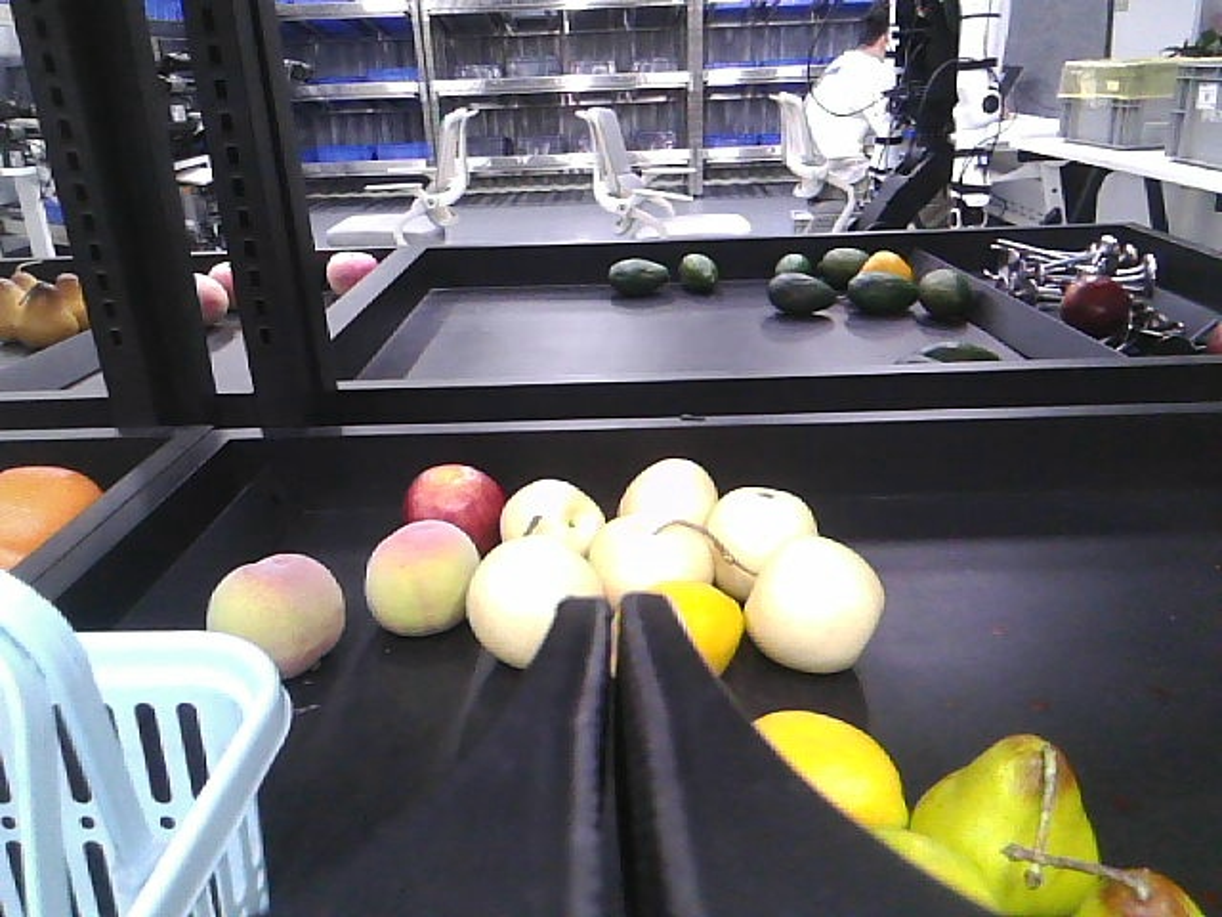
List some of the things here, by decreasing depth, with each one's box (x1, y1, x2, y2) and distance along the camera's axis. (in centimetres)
green avocado: [678, 252, 720, 294], 145.8 cm
green avocado: [607, 258, 670, 298], 144.1 cm
green avocado: [817, 246, 869, 290], 142.5 cm
orange fruit: [859, 250, 915, 281], 135.1 cm
green avocado: [768, 271, 838, 315], 130.9 cm
green avocado: [848, 271, 918, 315], 130.8 cm
green avocado: [916, 267, 976, 321], 125.6 cm
red apple: [1060, 275, 1132, 338], 114.1 cm
red apple: [403, 464, 506, 556], 69.2 cm
pink peach: [365, 520, 479, 636], 60.7 cm
pink peach: [206, 554, 346, 678], 57.3 cm
yellow lemon: [754, 711, 909, 827], 42.4 cm
green pear: [911, 734, 1098, 917], 38.2 cm
white plastic basket: [0, 571, 290, 917], 37.3 cm

